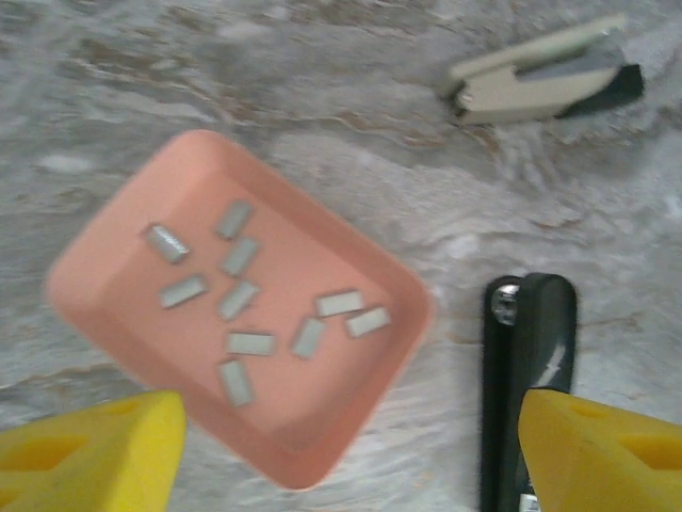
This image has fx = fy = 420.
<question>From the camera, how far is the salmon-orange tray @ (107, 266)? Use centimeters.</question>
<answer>25.3 centimeters</answer>
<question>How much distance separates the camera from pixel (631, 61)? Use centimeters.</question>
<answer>33.9 centimeters</answer>
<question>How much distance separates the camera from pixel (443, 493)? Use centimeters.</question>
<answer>25.2 centimeters</answer>
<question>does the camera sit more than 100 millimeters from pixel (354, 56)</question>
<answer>Yes</answer>
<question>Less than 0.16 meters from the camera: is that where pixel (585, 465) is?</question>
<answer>Yes</answer>
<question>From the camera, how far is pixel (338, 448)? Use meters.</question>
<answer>0.219 meters</answer>
